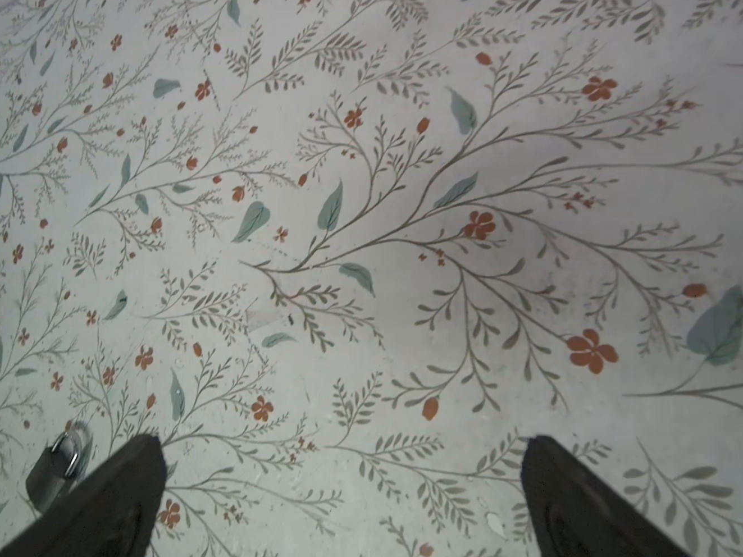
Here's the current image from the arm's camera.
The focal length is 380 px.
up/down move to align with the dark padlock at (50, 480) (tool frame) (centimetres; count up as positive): -17.1
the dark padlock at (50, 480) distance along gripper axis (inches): 4.2
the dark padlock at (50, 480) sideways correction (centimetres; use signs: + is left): 20.4
